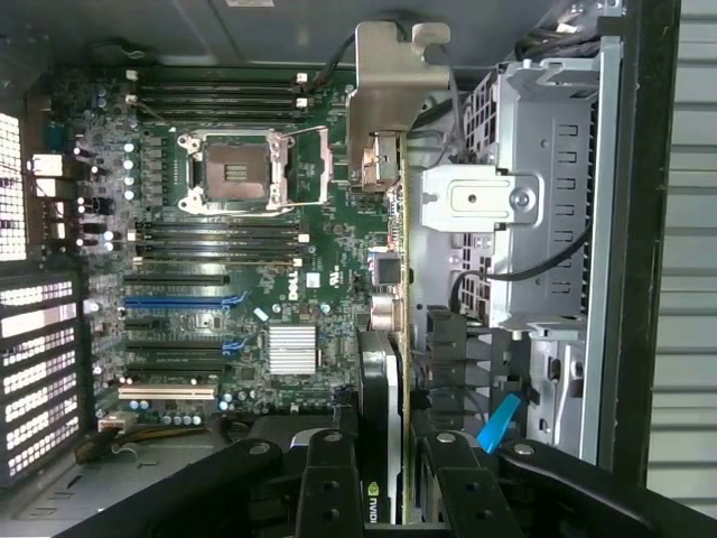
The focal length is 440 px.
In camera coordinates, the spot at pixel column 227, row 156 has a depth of 0.386 meters.
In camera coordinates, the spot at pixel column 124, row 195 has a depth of 0.383 meters.
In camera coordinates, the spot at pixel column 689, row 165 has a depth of 0.412 meters.
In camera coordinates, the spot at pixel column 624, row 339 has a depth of 0.259 meters.
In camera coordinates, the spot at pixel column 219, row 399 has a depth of 0.404 meters.
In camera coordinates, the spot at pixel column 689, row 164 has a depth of 0.412 meters.
